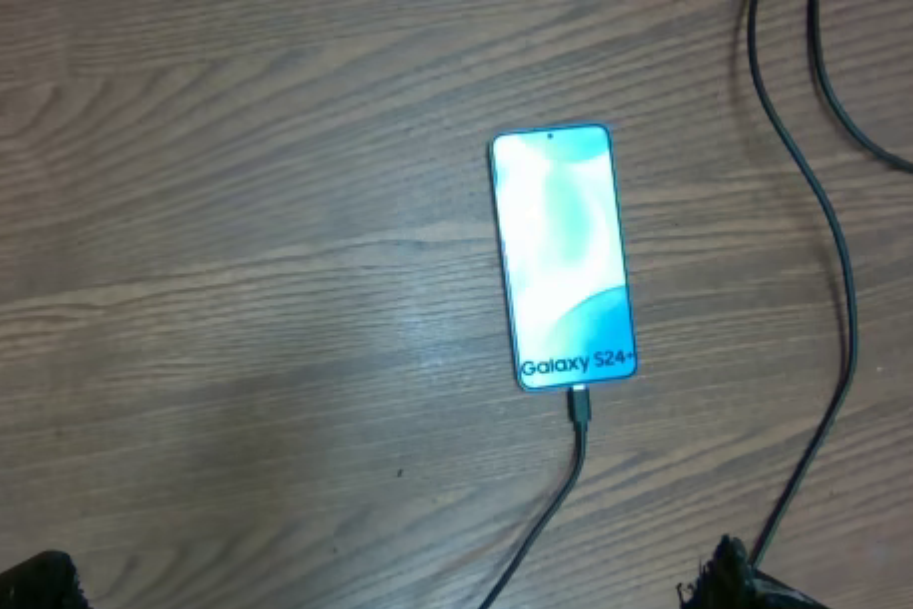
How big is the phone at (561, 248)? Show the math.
Real span ≈ 15.8 cm
Endpoints: (547, 129), (578, 384)
Apparent span = √((578 − 547)² + (384 − 129)²) = 257 px
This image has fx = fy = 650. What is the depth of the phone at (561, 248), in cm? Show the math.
Depth = focal length × real span ÷ apparent span = 650 × 15.8 ÷ 257 = 40.0 cm
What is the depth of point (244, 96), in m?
0.391
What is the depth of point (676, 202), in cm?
41.0
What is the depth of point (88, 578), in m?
0.386
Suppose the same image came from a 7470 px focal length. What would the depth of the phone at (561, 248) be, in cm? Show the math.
Depth = focal length × real span ÷ apparent span = 7470 × 15.8 ÷ 257 = 459.2 cm
